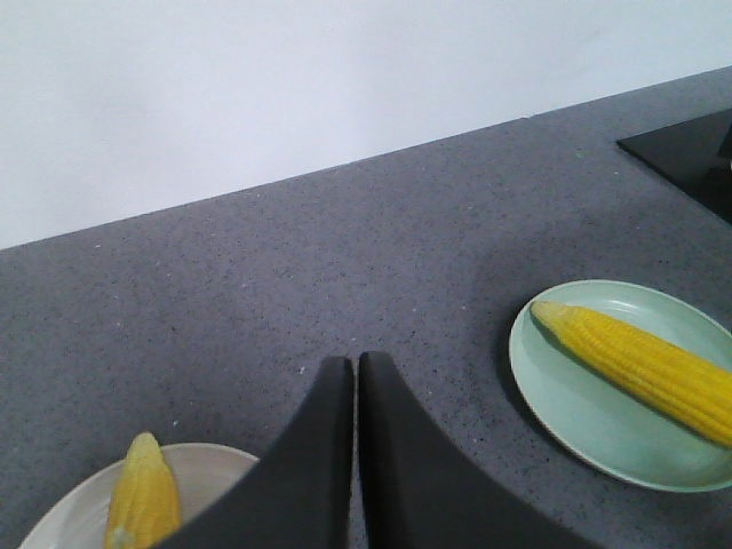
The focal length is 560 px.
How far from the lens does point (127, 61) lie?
530 mm

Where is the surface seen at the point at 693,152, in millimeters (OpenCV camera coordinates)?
(428, -119, 717)

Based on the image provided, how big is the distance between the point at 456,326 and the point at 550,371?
0.288 feet

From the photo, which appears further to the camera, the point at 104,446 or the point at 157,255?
the point at 157,255

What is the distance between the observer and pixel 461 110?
2.413 feet

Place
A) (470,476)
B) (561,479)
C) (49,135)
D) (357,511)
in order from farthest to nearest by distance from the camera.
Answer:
(49,135), (561,479), (357,511), (470,476)

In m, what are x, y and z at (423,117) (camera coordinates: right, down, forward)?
(0.090, -0.165, 0.717)

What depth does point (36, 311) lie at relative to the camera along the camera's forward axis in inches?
20.93

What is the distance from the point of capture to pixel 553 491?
1.338 ft

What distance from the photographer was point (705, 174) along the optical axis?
2.244 ft

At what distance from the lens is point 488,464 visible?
0.422 m

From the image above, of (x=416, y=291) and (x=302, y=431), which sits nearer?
(x=302, y=431)

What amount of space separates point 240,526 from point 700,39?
0.998 m

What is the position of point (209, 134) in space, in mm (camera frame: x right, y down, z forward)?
(-152, -121, 610)

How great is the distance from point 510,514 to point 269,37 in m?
0.569

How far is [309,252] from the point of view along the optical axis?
591 mm

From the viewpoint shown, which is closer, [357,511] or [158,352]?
[357,511]

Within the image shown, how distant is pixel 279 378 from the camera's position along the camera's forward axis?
0.479 metres

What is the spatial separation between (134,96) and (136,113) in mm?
18

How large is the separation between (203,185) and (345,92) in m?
0.195

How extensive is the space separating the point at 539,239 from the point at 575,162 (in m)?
0.162

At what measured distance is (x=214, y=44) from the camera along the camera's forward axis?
55.2 centimetres

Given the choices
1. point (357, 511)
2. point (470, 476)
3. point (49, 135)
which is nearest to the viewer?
point (470, 476)
